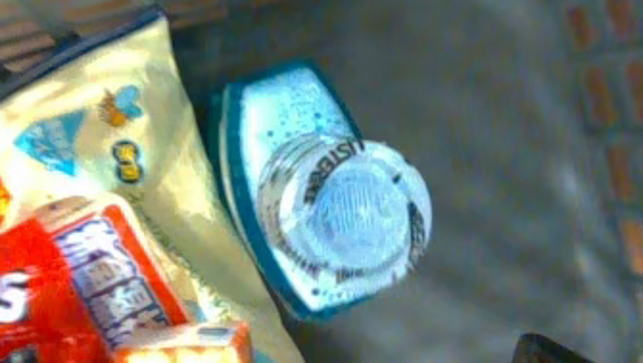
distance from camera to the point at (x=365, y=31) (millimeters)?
roughly 302mm

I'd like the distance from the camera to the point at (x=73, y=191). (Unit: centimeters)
roughly 23.1cm

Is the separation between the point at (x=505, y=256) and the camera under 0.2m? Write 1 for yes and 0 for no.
0

